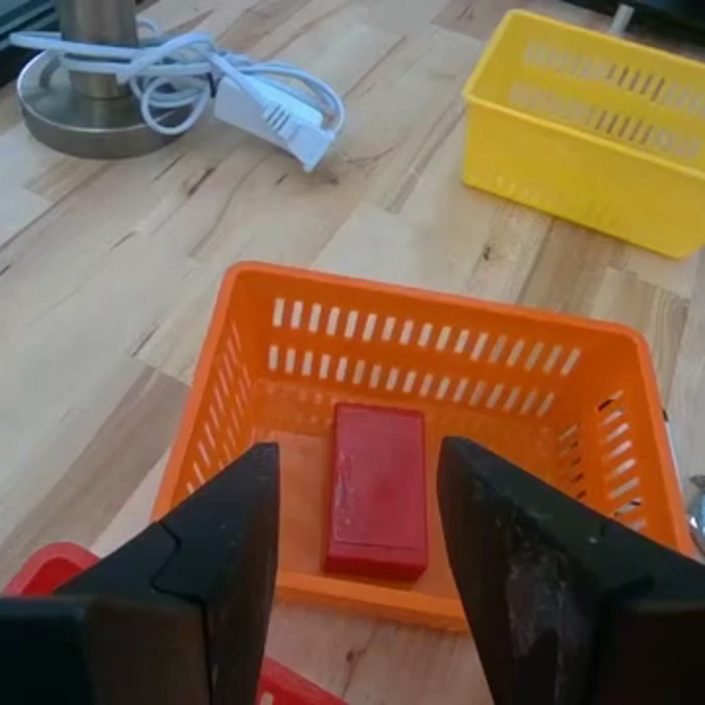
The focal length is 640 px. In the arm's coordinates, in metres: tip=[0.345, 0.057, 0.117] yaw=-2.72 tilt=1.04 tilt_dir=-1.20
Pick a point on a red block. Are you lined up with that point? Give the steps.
Red block: pixel (376, 488)
Spot straight below the gripper: (306, 665)
Gap right in the image ≈ 0.023 m
Gap up in the image ≈ 0.054 m
Image right, in the arm's axes = (cos(yaw), sin(yaw)) = (cos(-2.72), sin(-2.72)) = (-0.912, -0.409)
Image up, in the arm's axes = (-sin(yaw), cos(yaw)) = (0.409, -0.912)
Move = gap right × image right + gap up × image up = 0.023 × (-0.912, -0.409) + 0.054 × (0.409, -0.912) = (0.001, -0.059) m
Target = tip + move = (0.345, 0.057) + (0.001, -0.059) = (0.346, -0.002) m
Distance to move = √(0.001² + (-0.059)²) = 0.059 m
Lined up (within 0.02 m)? 0.059 ≥ 0.02, so no
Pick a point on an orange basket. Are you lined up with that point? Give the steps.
Orange basket: pixel (600, 392)
Spot straight below the gripper: (306, 665)
Gap right in the image ≈ 0.108 m
Gap up in the image ≈ 0.089 m
Image right, in the arm's axes = (cos(yaw), sin(yaw)) = (cos(-2.72), sin(-2.72)) = (-0.912, -0.409)
Image up, in the arm's axes = (-sin(yaw), cos(yaw)) = (0.409, -0.912)
Move = gap right × image right + gap up × image up = 0.108 × (-0.912, -0.409) + 0.089 × (0.409, -0.912) = (-0.062, -0.125) m
Target = tip + move = (0.345, 0.057) + (-0.062, -0.125) = (0.283, -0.068) m
Distance to move = √((-0.062)² + (-0.125)²) = 0.140 m
Lined up (within 0.02 m)? 0.140 ≥ 0.02, so no
